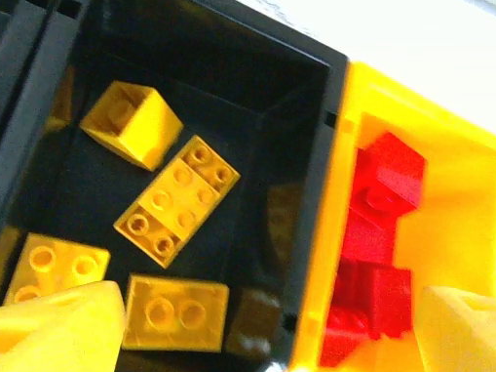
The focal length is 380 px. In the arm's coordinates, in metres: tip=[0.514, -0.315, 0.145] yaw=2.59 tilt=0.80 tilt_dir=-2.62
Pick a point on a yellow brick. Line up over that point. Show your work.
Yellow brick: at (174, 313)
Going straight down, the gripper lands at: (174, 274)
Gap right in the image ≈ 0.000 m
Gap up in the image ≈ -0.019 m
Image right, in the arm's axes = (cos(yaw), sin(yaw)) = (cos(2.59), sin(2.59)) = (-0.852, 0.524)
Image up, in the arm's axes = (-sin(yaw), cos(yaw)) = (-0.524, -0.852)
Move = gap right × image right + gap up × image up = 0.000 × (-0.852, 0.524) + (-0.019) × (-0.524, -0.852) = (0.010, 0.016) m
Target = tip + move = (0.514, -0.315) + (0.010, 0.016) = (0.524, -0.299) m
Distance to move = √(0.010² + 0.016²) = 0.019 m
Lined up before the move (within 0.02 m)? 0.019 < 0.02, so yes
